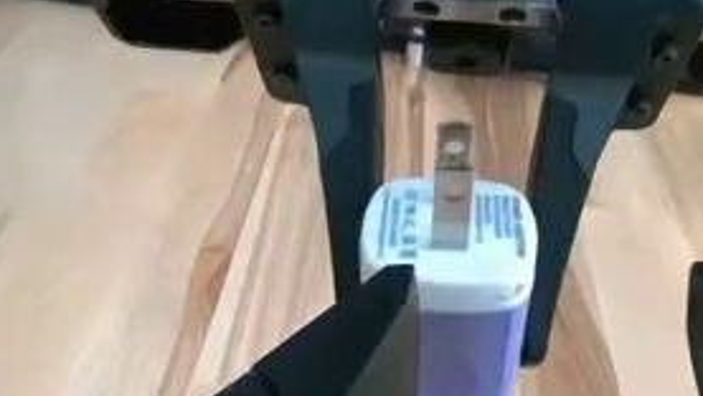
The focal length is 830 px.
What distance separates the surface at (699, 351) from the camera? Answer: Somewhere near 9.6 cm.
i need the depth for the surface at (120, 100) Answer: About 54.1 cm from the camera.
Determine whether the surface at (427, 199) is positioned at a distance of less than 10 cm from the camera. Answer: nope
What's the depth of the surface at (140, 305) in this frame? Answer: About 38.4 cm.
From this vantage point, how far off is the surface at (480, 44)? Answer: The camera is 19.8 cm from the surface at (480, 44).
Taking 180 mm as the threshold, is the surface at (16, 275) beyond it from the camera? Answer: yep
